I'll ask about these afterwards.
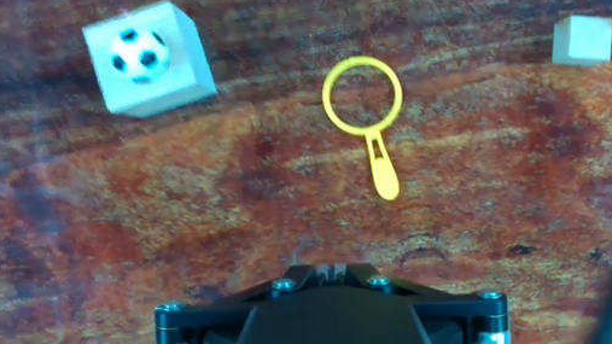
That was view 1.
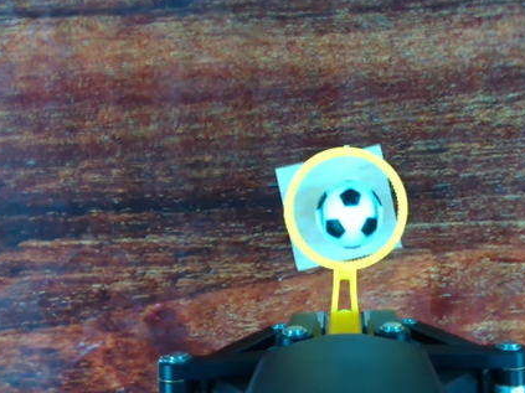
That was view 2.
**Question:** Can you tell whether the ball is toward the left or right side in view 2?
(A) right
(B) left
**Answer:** (A)

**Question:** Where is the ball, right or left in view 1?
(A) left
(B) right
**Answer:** (A)

